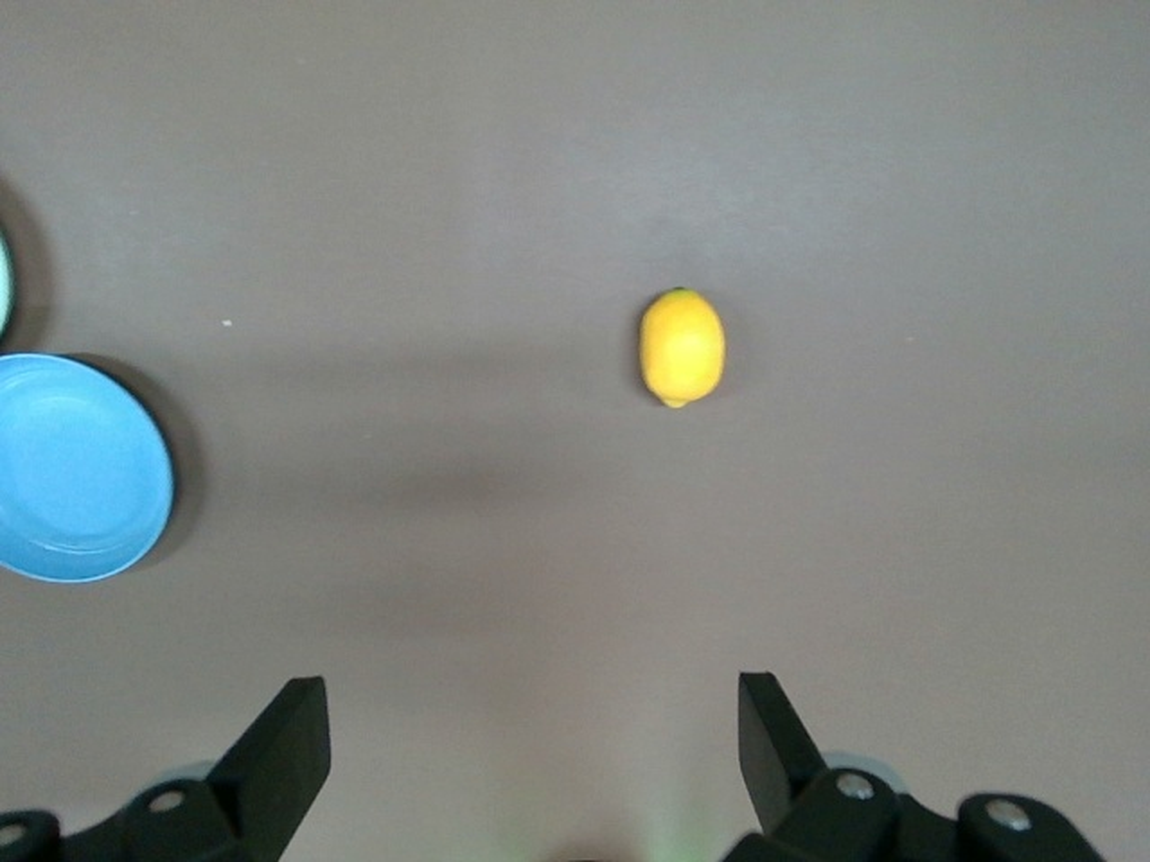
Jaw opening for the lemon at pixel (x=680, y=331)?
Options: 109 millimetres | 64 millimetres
64 millimetres
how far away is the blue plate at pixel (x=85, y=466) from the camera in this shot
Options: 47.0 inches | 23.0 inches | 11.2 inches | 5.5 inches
23.0 inches
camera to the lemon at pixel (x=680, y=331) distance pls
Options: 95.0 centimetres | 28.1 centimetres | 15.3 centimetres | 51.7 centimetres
51.7 centimetres
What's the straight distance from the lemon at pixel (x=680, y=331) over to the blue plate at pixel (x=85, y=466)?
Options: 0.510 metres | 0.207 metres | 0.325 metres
0.510 metres
